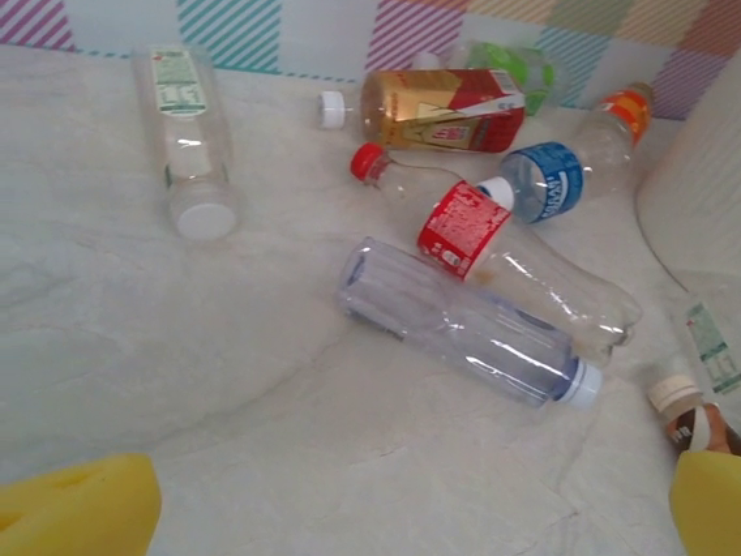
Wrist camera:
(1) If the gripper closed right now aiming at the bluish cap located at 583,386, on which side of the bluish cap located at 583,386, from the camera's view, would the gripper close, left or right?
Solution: Left.
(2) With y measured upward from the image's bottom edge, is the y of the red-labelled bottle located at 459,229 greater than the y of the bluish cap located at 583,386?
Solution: Yes.
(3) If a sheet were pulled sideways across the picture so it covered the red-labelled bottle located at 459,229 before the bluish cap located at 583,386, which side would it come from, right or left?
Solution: Left.
